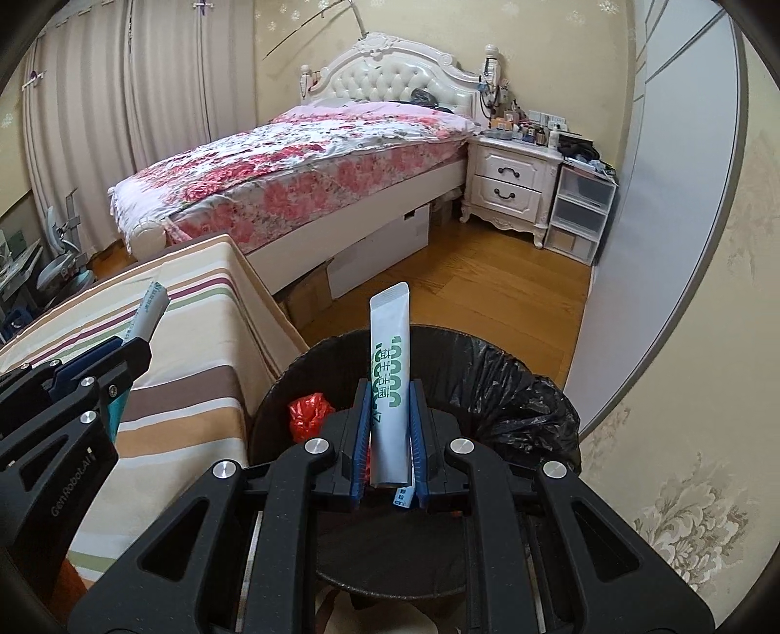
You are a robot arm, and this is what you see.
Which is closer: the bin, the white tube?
the white tube
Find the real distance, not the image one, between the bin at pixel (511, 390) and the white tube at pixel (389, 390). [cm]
about 19.6cm
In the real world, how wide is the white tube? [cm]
about 1.5cm
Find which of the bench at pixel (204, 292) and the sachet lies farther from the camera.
the bench
